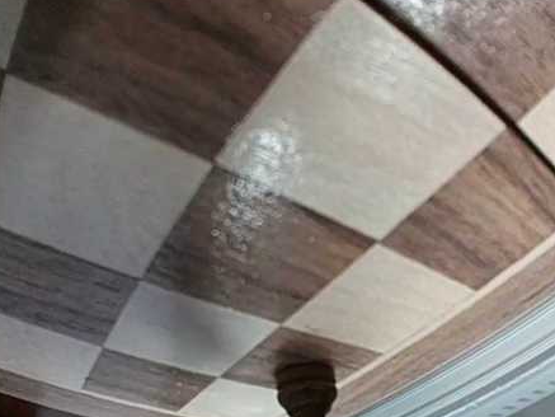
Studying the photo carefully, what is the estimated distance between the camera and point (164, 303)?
0.08m

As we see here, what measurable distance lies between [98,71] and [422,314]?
0.08 meters

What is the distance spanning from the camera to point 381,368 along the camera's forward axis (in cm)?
10.5

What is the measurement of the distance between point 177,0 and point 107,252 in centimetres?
4.3

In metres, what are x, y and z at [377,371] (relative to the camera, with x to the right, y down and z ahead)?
(0.026, 0.043, 0.106)

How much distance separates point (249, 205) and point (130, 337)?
1.84 inches

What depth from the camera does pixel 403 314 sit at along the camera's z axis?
0.09 metres

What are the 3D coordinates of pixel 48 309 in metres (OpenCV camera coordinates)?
(-0.048, 0.020, 0.080)

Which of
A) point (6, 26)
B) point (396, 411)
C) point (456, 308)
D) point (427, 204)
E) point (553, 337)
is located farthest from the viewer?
point (396, 411)

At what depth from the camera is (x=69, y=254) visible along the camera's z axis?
68 mm

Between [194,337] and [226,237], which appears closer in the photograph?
[226,237]

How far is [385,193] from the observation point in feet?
0.20

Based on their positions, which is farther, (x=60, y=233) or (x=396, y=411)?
(x=396, y=411)

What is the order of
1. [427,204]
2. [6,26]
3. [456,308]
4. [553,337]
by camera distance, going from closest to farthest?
[6,26] → [427,204] → [456,308] → [553,337]

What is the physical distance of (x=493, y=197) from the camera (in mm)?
64

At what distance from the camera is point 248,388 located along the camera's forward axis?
0.356ft

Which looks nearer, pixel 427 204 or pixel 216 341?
pixel 427 204

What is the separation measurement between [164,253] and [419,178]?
0.04 metres

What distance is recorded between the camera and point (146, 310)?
0.08 meters

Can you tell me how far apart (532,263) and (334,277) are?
0.139ft

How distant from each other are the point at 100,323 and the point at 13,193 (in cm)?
3.6

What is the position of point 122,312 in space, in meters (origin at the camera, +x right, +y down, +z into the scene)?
(-0.031, 0.020, 0.081)

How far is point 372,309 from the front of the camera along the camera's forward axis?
0.277 ft
